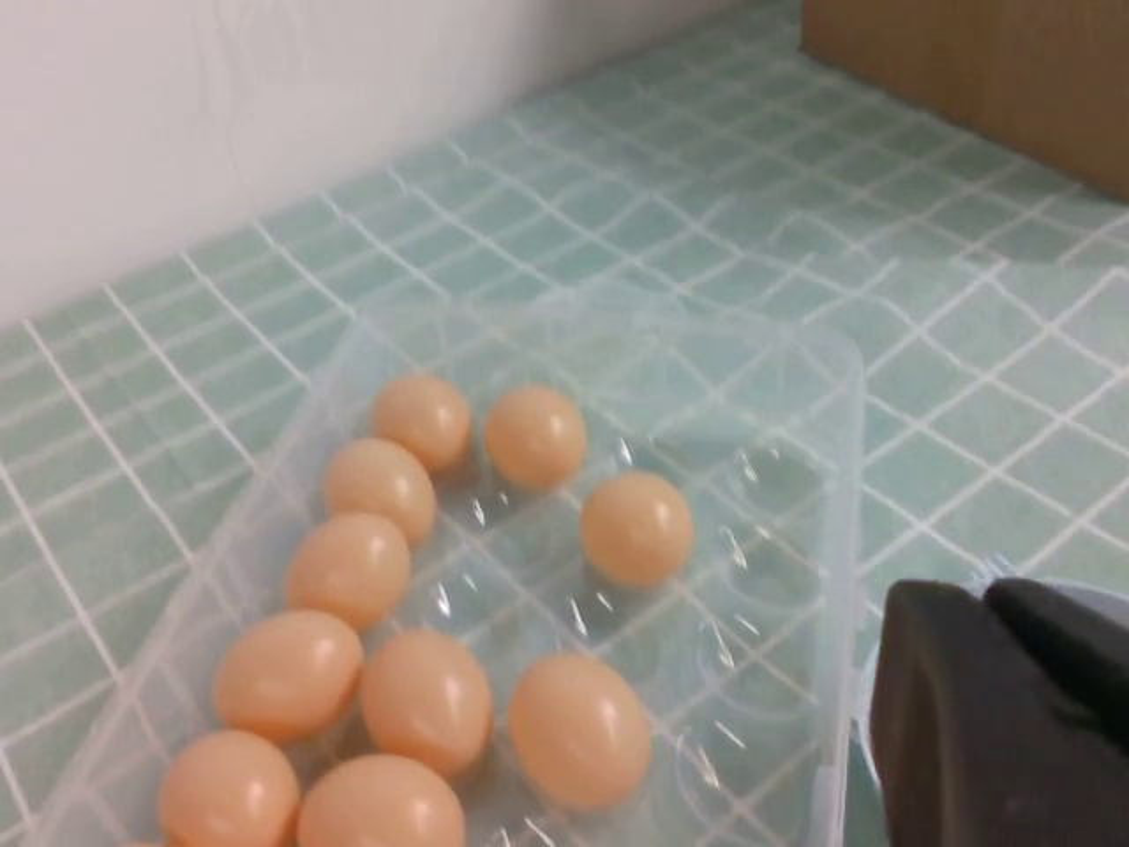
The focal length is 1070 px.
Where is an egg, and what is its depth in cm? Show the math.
Pixel: (288, 678)
Edge pixels: (267, 739), (309, 611)
Span in the image = √((309 - 267)² + (739 - 611)²) = 135 px
Physical span ≈ 4.6 cm
Distance = focal length · physical span / span in the image = 1070 · 4.6 / 135 = 36.5 cm
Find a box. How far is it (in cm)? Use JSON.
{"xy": [1025, 71], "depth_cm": 64.3}
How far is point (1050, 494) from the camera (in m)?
0.45
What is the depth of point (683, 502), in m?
0.43
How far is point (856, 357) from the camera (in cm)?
48.7
